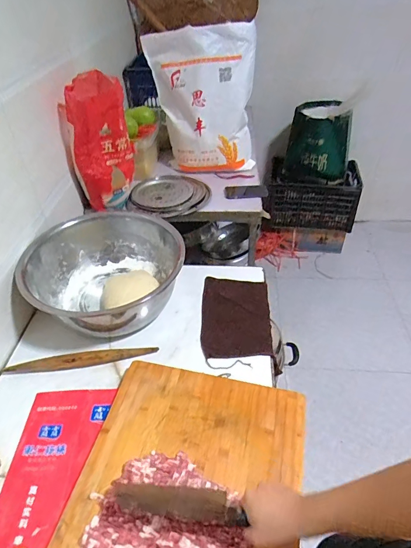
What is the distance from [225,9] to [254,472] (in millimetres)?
2146

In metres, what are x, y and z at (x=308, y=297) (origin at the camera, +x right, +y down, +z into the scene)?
(0.558, 0.128, 1.972)

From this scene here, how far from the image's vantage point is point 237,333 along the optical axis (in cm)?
89.5

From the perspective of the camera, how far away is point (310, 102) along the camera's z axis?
1.980m

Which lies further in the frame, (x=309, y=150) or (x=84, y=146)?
(x=309, y=150)

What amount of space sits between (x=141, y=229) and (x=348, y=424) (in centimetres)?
110.7

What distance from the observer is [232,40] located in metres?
1.266

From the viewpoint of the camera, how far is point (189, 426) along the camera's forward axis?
0.684 m

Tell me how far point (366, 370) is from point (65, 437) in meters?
1.329

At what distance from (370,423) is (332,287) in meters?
0.769

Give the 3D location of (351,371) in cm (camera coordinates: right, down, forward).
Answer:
(64.0, 42.8, 159.4)

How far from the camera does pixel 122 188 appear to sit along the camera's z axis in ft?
4.072

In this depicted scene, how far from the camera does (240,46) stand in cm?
128.2

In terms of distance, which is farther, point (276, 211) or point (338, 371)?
point (276, 211)

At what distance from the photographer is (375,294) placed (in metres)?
2.016

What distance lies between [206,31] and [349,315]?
1414mm

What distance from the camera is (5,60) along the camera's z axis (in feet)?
5.998

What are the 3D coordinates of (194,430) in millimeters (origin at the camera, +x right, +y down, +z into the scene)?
(-20, 291, 679)

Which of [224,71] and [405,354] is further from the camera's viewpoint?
[405,354]

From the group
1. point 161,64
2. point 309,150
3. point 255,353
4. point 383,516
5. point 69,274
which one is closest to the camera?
point 383,516

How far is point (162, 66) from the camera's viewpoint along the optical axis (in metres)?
1.303

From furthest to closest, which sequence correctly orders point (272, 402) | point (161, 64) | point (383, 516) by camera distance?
point (161, 64) > point (272, 402) > point (383, 516)

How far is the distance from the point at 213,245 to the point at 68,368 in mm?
943
